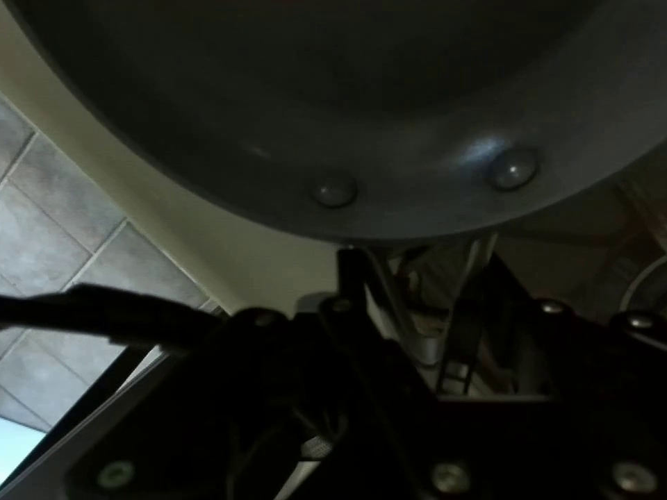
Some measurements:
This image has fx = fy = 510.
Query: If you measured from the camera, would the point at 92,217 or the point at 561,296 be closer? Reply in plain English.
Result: That's the point at 561,296.
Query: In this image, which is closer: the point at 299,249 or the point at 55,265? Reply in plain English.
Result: The point at 299,249 is nearer.
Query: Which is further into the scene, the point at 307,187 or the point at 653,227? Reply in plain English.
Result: The point at 653,227.
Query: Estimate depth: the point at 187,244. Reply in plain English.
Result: Its depth is about 25.2 cm.
